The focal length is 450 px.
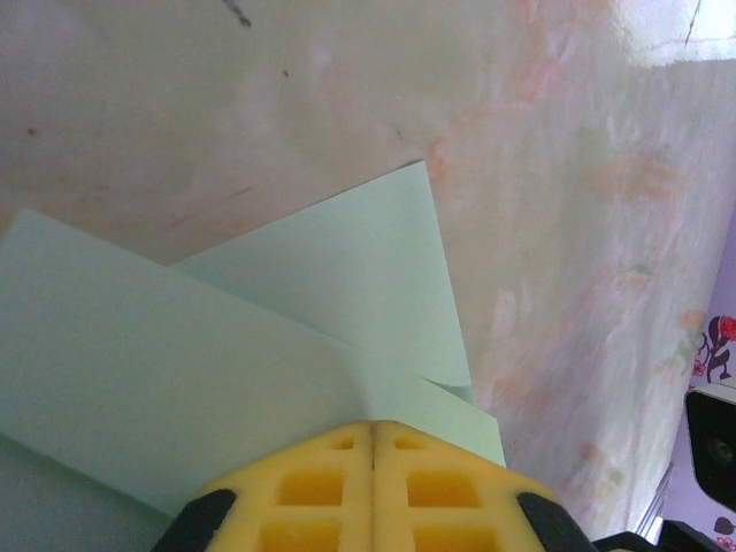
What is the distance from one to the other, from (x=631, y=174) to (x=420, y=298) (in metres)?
0.15

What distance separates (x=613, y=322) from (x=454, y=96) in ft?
0.58

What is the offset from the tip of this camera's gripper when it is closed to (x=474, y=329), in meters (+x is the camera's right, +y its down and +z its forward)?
(0.027, -0.015, 0.026)

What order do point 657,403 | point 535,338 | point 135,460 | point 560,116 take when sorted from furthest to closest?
point 657,403
point 535,338
point 560,116
point 135,460

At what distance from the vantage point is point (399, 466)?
0.233 feet

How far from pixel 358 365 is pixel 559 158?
0.313 ft

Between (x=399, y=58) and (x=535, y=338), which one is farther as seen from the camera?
(x=535, y=338)

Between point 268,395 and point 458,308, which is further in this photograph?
point 458,308

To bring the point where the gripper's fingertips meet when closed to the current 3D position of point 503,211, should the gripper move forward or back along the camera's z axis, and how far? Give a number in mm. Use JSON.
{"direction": "forward", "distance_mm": 24}

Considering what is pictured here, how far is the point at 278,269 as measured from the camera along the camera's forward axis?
0.07 metres

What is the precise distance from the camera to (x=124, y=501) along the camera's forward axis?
6.0 centimetres

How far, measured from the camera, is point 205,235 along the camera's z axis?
0.200ft

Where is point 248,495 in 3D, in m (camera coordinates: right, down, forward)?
(-0.017, 0.031, 0.063)

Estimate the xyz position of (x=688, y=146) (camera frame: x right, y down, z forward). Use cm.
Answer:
(19.1, -7.7, 26.7)

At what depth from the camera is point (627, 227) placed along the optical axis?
20.6 centimetres

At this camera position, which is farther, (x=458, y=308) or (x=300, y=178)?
(x=458, y=308)

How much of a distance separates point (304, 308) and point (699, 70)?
0.28 m

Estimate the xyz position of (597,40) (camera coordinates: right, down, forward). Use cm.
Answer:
(7.2, -7.4, 14.1)

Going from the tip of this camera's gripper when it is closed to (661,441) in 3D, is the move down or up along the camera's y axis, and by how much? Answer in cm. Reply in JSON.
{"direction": "down", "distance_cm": 13.9}

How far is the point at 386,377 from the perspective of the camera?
0.314 feet

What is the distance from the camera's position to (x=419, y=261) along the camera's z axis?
0.10 meters

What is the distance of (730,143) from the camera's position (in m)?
0.38

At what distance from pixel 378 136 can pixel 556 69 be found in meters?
0.07

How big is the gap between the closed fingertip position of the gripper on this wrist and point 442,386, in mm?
26

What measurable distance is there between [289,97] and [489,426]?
0.378ft

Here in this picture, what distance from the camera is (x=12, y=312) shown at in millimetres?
47

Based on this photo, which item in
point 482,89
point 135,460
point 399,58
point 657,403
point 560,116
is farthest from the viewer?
point 657,403
